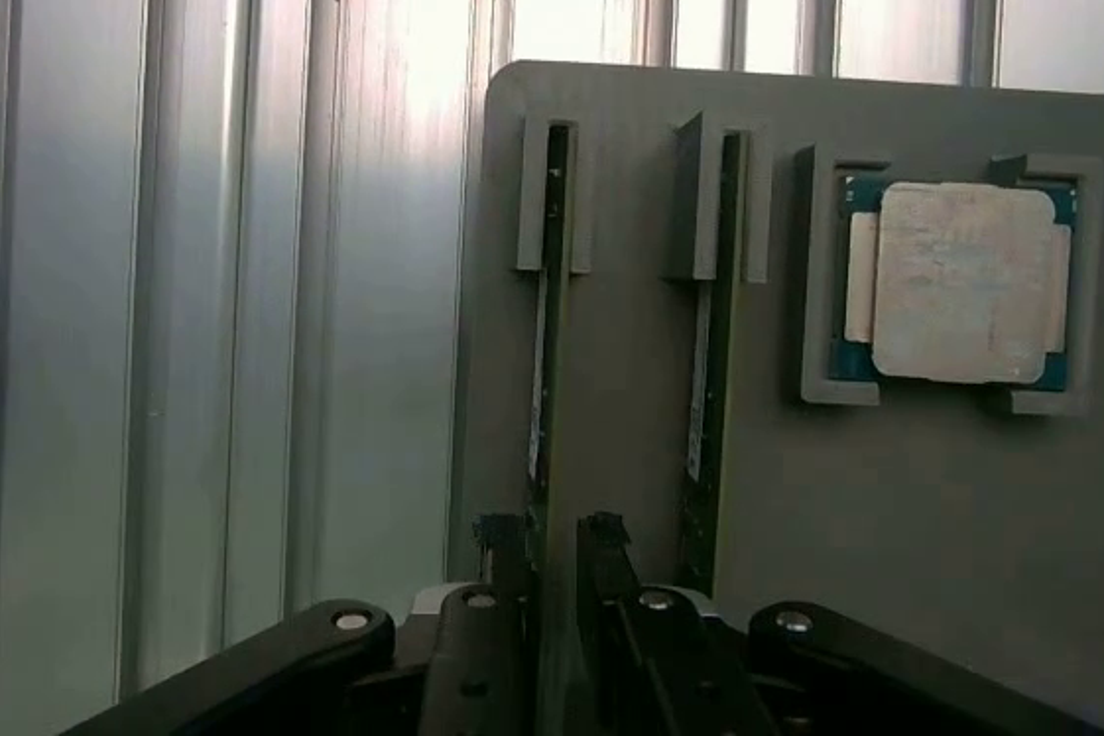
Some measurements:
Query: Width of the square silver processor chip please. Report lengths in inches.
Result: Looks like 1.5 inches.
